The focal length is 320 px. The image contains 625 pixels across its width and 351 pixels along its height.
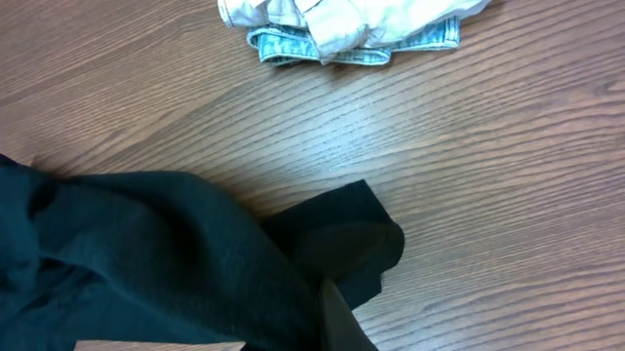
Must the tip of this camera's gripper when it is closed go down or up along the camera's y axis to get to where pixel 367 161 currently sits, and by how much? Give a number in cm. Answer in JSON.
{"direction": "up", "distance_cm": 4.8}

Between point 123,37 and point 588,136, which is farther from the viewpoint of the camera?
point 123,37

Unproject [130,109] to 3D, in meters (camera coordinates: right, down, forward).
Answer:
(-0.218, -0.078, 0.382)

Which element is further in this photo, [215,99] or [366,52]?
[215,99]

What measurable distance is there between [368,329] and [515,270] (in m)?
0.160

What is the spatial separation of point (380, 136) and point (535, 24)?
0.609 ft

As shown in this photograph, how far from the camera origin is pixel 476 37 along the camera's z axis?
318 millimetres

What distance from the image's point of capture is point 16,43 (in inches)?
16.06

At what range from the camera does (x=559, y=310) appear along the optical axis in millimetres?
307

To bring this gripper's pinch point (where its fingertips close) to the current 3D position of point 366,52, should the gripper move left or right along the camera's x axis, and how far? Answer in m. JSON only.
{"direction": "right", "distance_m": 0.054}

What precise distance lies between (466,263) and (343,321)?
1.003 ft

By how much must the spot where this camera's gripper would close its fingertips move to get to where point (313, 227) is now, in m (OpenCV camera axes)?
(0.005, 0.023, 0.246)

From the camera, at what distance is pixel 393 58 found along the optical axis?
0.332 metres

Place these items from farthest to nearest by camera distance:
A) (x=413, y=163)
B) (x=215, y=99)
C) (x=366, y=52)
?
(x=215, y=99) > (x=413, y=163) > (x=366, y=52)

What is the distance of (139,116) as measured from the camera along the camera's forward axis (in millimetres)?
380

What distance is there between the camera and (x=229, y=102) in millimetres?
361

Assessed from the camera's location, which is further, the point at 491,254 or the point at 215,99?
the point at 215,99

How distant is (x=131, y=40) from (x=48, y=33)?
0.119 metres

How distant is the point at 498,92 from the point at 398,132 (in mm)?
105

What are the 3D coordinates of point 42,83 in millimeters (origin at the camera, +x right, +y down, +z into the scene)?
(-343, -117, 402)

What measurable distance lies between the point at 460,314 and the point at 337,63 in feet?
0.957

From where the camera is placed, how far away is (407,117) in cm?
33.0

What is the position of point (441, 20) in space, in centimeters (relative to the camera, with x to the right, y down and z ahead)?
(11.8, -13.7, 28.1)

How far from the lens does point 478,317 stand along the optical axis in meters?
0.319

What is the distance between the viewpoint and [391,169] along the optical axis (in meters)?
0.333

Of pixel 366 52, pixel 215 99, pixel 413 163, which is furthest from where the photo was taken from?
pixel 215 99

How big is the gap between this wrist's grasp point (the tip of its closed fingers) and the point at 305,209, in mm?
247
